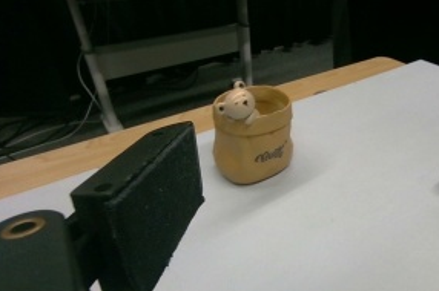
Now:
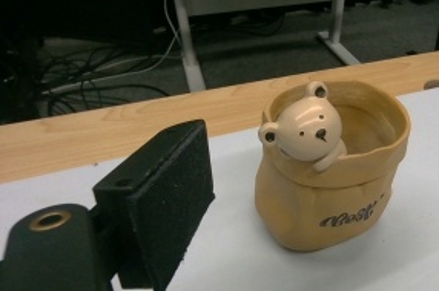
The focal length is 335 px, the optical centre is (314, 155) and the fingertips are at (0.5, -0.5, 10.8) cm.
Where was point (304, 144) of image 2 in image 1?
[238, 109]
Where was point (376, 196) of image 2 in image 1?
[282, 141]
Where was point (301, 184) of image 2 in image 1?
[240, 135]
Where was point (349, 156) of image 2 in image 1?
[261, 116]
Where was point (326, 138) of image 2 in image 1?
[248, 104]
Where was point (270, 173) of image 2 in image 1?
[222, 137]
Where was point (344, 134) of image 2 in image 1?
[257, 107]
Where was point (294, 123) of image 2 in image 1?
[232, 100]
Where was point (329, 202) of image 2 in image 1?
[257, 145]
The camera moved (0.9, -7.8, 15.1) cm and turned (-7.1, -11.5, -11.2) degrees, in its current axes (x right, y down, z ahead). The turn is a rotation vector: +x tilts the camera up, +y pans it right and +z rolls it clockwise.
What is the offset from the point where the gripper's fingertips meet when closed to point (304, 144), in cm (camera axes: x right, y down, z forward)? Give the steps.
In image 1: (238, 109)
Lens distortion: small
Corrected for the turn = (238, 109) rotated by (7.1, 11.5, 11.2) degrees = (319, 60)
Parallax in y = 60 - 144 = -84 px
Pixels from centre = 60 - 155 = -95 px
Depth = (focal length * move down - pixels from centre * move ahead) / parallax = (335 * (-7.8) - (-95) * 15.1) / (-84) = (-2613 - (-1434.5)) / (-84) = -1178.5 / (-84) = 14.0 cm
Right of the camera = (x - centre x) * depth / focal length = (304 - 314) * 14.0 / 335 = -0.4 cm
Down from the camera = (y - centre y) * depth / focal length = (144 - 155) * 14.0 / 335 = -0.5 cm
From the fingertips = (right, down, depth) - fingertips = (-0.4, -0.5, 14.0) - (0.5, -0.5, 10.8) = (-0.9, 0.0, 3.2) cm
Is that point where the fingertips would close? no
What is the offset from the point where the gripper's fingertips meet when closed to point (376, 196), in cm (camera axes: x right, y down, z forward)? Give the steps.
In image 1: (282, 141)
Lens distortion: small
Corrected for the turn = (282, 141) rotated by (7.1, 11.5, 11.2) degrees = (357, 100)
Parallax in y = 100 - 196 = -96 px
Pixels from centre = 100 - 155 = -55 px
Depth = (focal length * move down - pixels from centre * move ahead) / parallax = (335 * (-7.8) - (-55) * 15.1) / (-96) = (-2613 - (-830.5)) / (-96) = -1782.5 / (-96) = 18.6 cm
Right of the camera = (x - centre x) * depth / focal length = (376 - 314) * 18.6 / 335 = 3.4 cm
Down from the camera = (y - centre y) * depth / focal length = (196 - 155) * 18.6 / 335 = 2.3 cm
From the fingertips = (right, down, depth) - fingertips = (3.4, 2.3, 18.6) - (0.5, -0.5, 10.8) = (2.9, 2.8, 7.8) cm
Is that point where the fingertips would close? no
